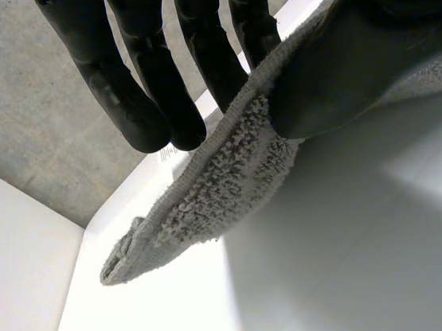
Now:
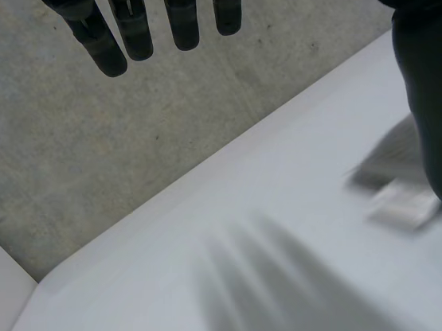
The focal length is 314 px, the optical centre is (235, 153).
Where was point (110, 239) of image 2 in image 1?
[140, 175]
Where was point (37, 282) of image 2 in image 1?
[84, 228]
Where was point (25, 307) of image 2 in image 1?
[80, 249]
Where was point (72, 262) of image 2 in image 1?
[110, 204]
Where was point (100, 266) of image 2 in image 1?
[138, 198]
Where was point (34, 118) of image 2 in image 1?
[29, 69]
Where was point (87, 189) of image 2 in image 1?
[104, 133]
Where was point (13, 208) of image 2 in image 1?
[39, 164]
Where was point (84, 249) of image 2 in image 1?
[118, 190]
